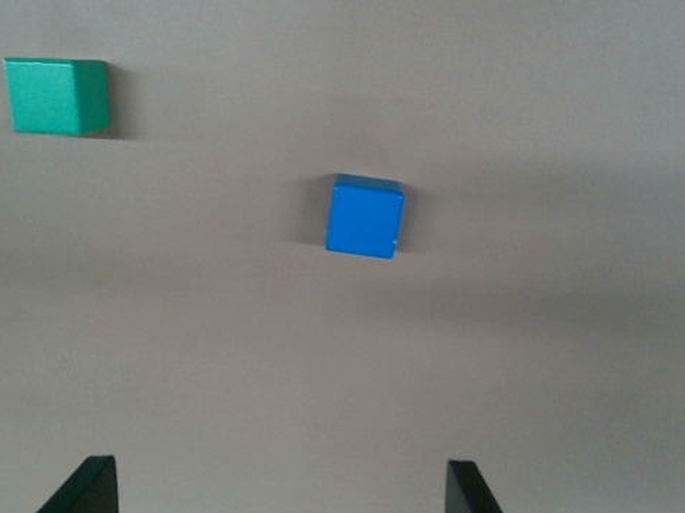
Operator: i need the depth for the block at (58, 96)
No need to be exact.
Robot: ~15 inches
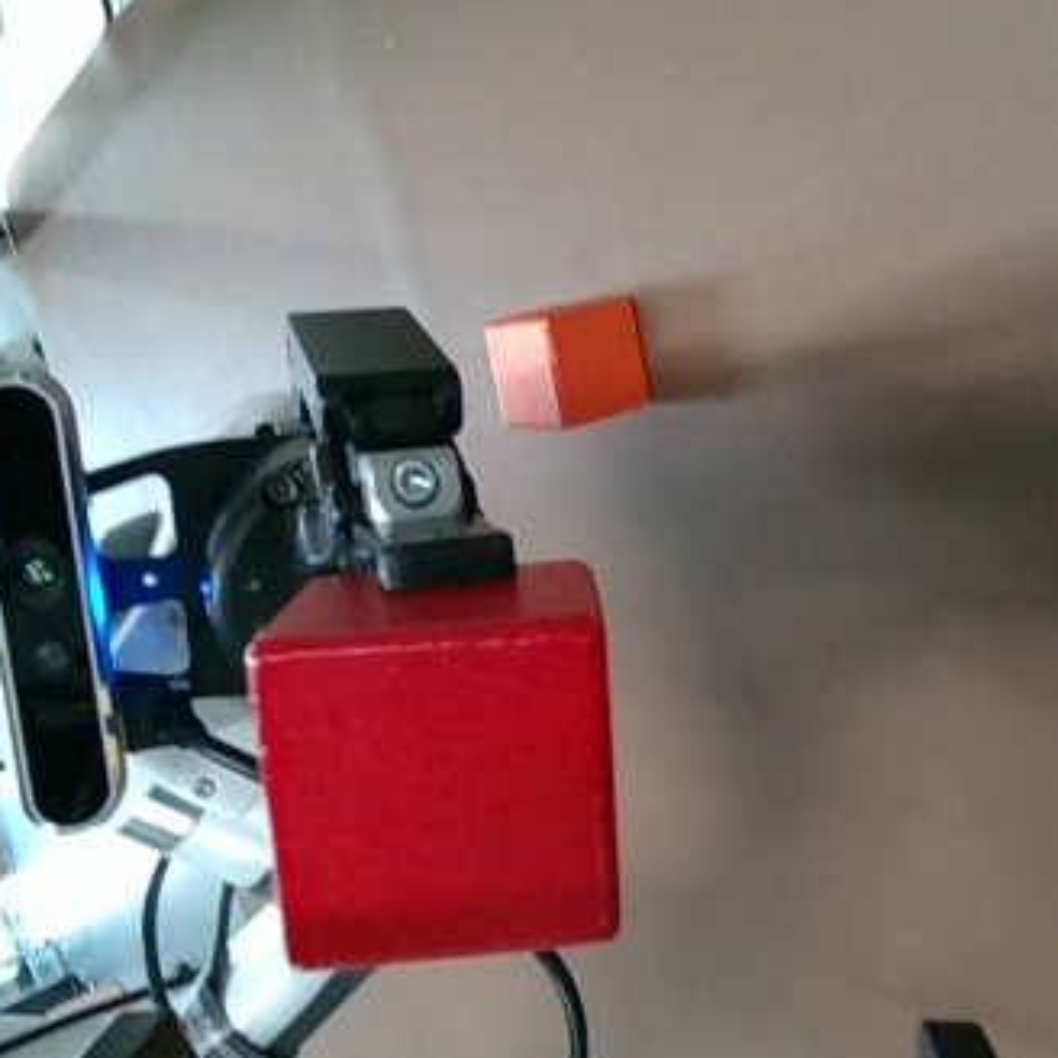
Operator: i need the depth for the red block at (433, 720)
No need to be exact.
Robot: ~9 inches
